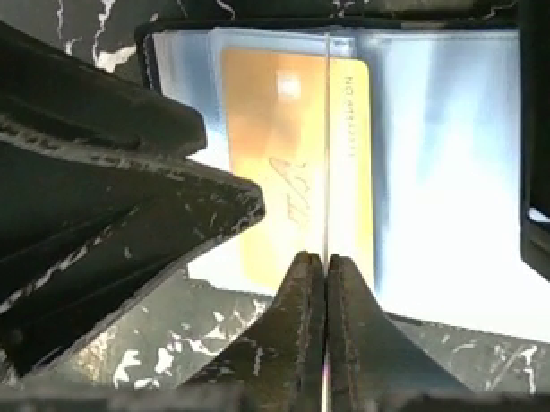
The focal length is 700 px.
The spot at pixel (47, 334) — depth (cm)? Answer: Approximately 17.8 centimetres.
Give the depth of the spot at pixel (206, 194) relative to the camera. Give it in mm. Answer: Approximately 189 millimetres.
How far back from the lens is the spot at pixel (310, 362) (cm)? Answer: Roughly 9.0 centimetres.
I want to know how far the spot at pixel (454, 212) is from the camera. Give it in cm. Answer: Roughly 21.2 centimetres from the viewpoint.
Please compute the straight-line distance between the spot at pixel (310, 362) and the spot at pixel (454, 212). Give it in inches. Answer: Straight line: 5.3 inches.
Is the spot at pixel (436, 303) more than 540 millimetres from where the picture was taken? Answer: no
